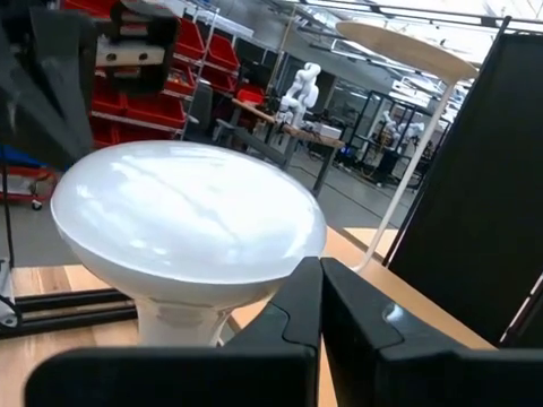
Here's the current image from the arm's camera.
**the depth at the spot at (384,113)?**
Around 5.544 meters.

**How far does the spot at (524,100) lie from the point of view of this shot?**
Around 1.059 meters.

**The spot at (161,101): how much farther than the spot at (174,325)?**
Around 3.380 meters.

